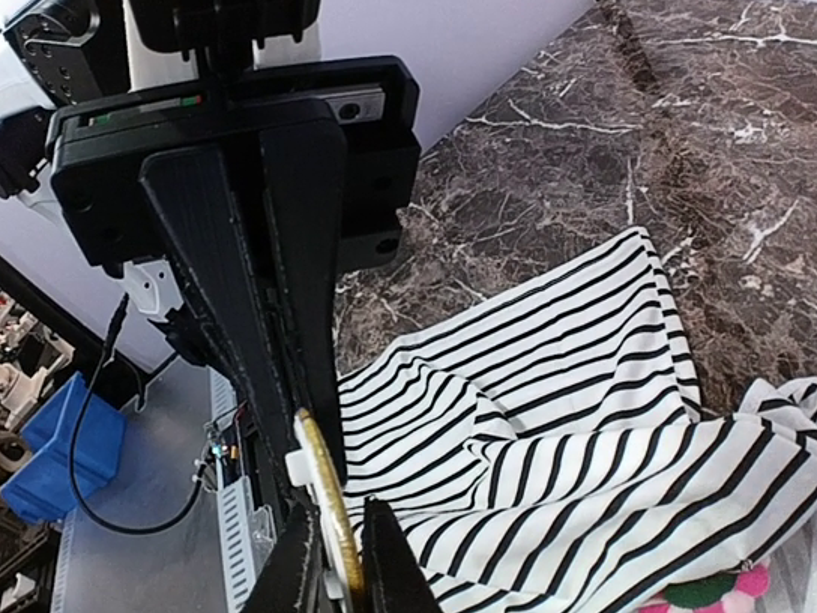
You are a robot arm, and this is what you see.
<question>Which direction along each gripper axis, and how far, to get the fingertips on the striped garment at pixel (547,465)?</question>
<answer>right 11.2 centimetres, then down 12.3 centimetres, then forward 11.7 centimetres</answer>
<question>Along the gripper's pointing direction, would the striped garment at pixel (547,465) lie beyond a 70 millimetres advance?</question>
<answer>yes</answer>
